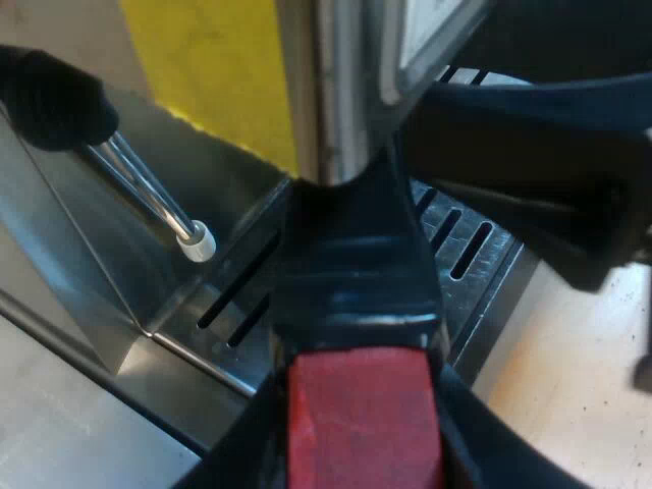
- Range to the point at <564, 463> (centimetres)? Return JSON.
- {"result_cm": 28.2}
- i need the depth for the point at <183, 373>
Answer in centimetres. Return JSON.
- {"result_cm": 25.3}
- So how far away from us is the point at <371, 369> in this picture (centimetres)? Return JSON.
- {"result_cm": 8.3}
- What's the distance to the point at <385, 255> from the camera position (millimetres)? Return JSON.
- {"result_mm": 88}
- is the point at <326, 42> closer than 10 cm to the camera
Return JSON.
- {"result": true}
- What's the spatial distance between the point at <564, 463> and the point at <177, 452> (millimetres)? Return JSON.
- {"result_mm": 171}
